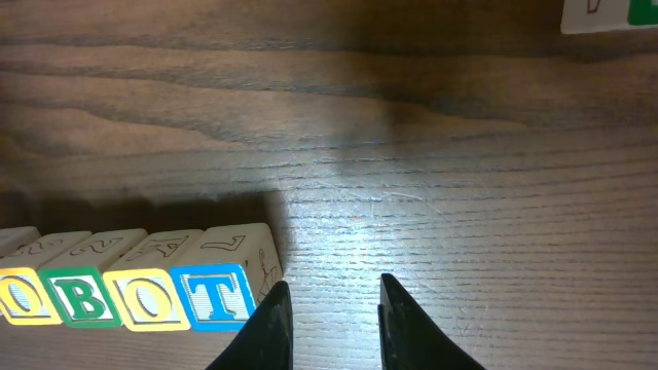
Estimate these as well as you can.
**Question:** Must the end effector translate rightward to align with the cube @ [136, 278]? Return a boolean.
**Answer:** False

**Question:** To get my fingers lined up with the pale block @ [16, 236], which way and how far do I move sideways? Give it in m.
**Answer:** The lateral offset of the pale block @ [16, 236] from the gripper fingertips is 0.145 meters left.

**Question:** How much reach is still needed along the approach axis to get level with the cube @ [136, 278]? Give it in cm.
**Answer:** Measured along the approach axis, the fingertips are short of the cube @ [136, 278] by 2.7 centimeters.

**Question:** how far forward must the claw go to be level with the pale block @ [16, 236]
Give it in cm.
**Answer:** In the gripper's forward direction, the gap from the tips to the pale block @ [16, 236] measures 5.8 centimeters.

